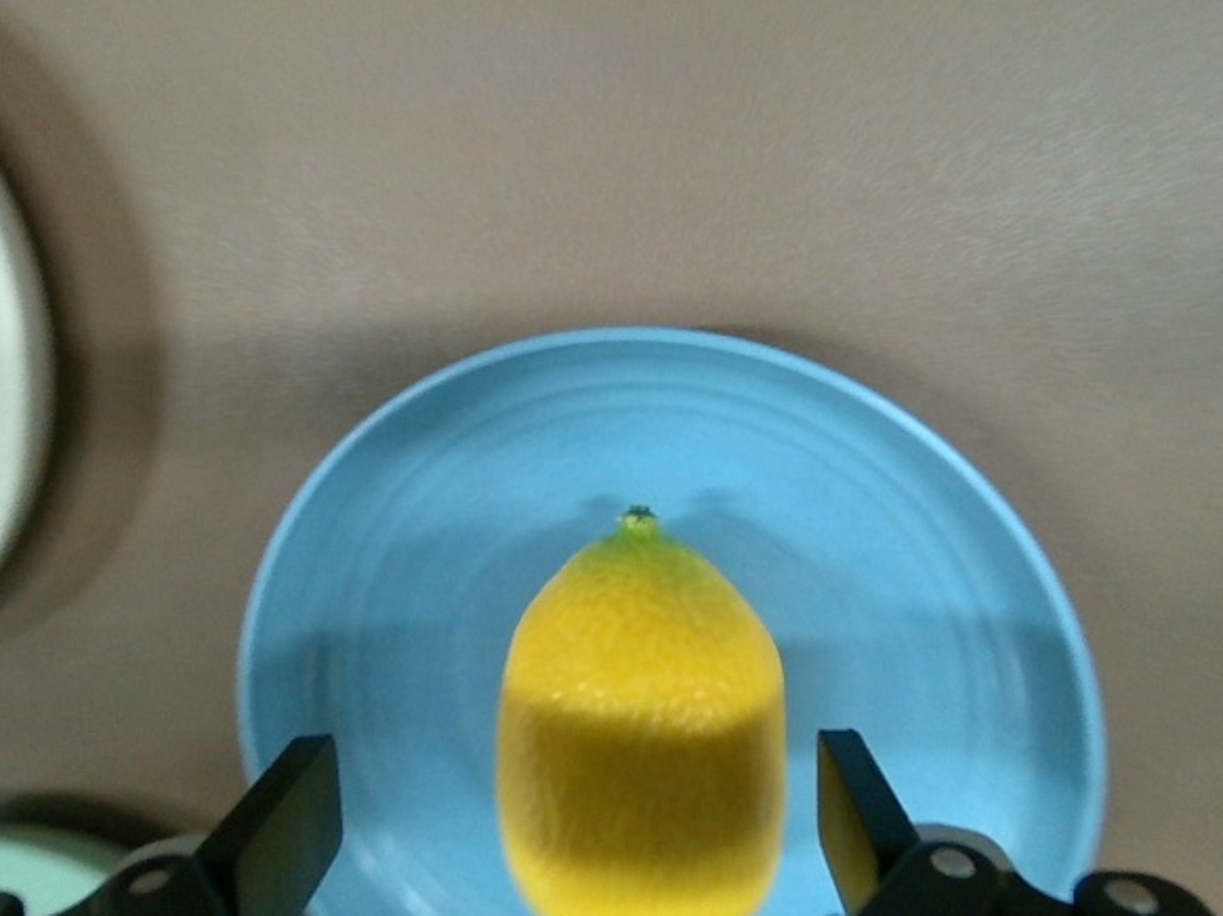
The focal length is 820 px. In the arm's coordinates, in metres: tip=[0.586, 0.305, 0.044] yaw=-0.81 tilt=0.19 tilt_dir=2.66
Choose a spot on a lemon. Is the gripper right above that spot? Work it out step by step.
Lemon: at (639, 715)
Spot straight below the gripper: (579, 742)
Offset right in the picture: about 0.015 m
Offset up in the picture: about 0.014 m
Picture right, in the arm's axes = (cos(yaw), sin(yaw)) = (cos(-0.81), sin(-0.81)) = (0.689, -0.724)
Picture up, in the arm's axes = (-sin(yaw), cos(yaw)) = (0.724, 0.689)
Move = offset right * picture right + offset up * picture up = 0.015 * (0.689, -0.724) + 0.014 * (0.724, 0.689) = (0.020, -0.001) m
New position = tip + move = (0.586, 0.305) + (0.020, -0.001) = (0.606, 0.304) m
Distance to move = sqrt(0.020^2 + (-0.001)^2) = 0.02002 m
Lined up (within 0.02 m)? 0.02002 >= 0.02, so no
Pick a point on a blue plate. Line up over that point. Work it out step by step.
Blue plate: at (915, 610)
Spot straight below the gripper: (579, 742)
Offset right in the picture: about 0.070 m
Offset up in the picture: about 0.017 m
Picture right, in the arm's axes = (cos(yaw), sin(yaw)) = (cos(-0.81), sin(-0.81)) = (0.689, -0.724)
Picture up, in the arm's axes = (-sin(yaw), cos(yaw)) = (0.724, 0.689)
Move = offset right * picture right + offset up * picture up = 0.070 * (0.689, -0.724) + 0.017 * (0.724, 0.689) = (0.061, -0.039) m
New position = tip + move = (0.586, 0.305) + (0.061, -0.039) = (0.647, 0.266) m
Distance to move = sqrt(0.061^2 + (-0.039)^2) = 0.072 m
Lined up to begin with (within 0.02 m)? 0.072 >= 0.02, so no
